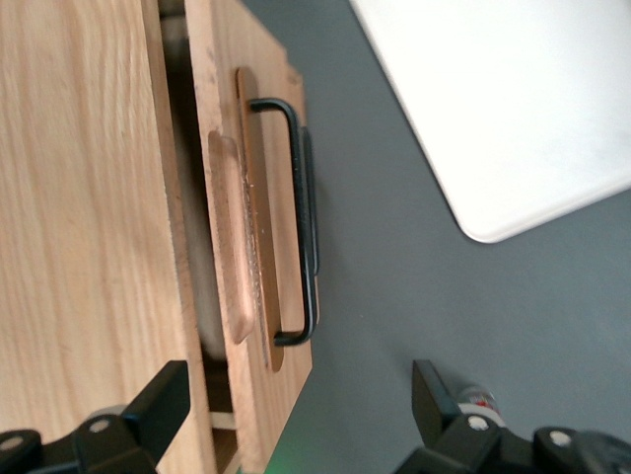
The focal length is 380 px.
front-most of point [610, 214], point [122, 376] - point [122, 376]
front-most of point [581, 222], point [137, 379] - point [137, 379]
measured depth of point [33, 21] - 9.3 in
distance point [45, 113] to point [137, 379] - 7.4 in
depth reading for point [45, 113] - 9.7 in
